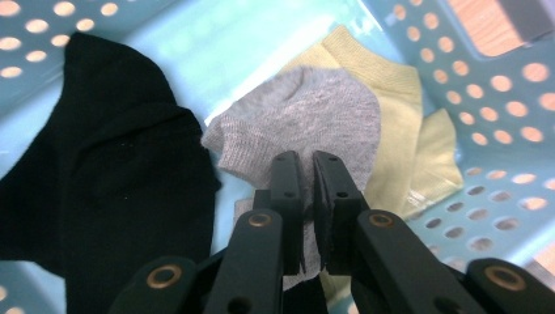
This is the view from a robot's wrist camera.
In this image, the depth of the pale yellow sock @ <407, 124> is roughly 17.0 centimetres.
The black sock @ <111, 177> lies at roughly 15.6 centimetres from the camera.
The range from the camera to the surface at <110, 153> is 15.5 centimetres.
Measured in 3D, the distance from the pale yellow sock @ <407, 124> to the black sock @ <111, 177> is 17.3 centimetres.
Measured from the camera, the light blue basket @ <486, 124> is 16.0 centimetres away.
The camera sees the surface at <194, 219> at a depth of 16.9 centimetres.
